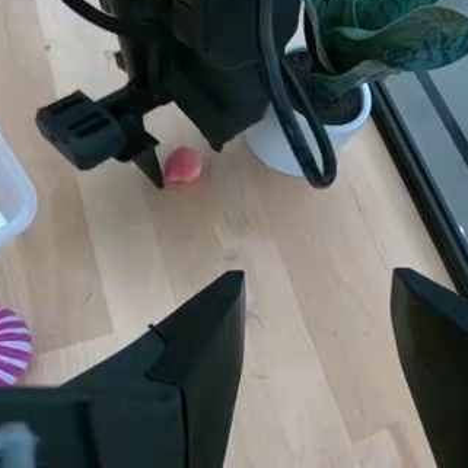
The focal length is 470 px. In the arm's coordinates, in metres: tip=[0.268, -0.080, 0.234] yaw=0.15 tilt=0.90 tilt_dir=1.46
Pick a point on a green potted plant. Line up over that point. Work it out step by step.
Green potted plant: pixel (372, 16)
Spot straight below the gripper: (176, 404)
Error right in the picture ≈ 0.094 m
Error up in the picture ≈ 0.244 m
Picture right, in the arm's axes = (cos(yaw), sin(yaw)) = (cos(0.15), sin(0.15)) = (0.989, 0.149)
Picture up, in the arm's axes = (-sin(yaw), cos(yaw)) = (-0.149, 0.989)
Move = error right × picture right + error up × picture up = 0.094 × (0.989, 0.149) + 0.244 × (-0.149, 0.989) = (0.057, 0.255) m
Goal = tip + move = (0.268, -0.080) + (0.057, 0.255) = (0.325, 0.175) m
Length of the move = √(0.057² + 0.255²) = 0.261 m
Lined up before the move (within 0.02 m)? 0.261 ≥ 0.02, so no
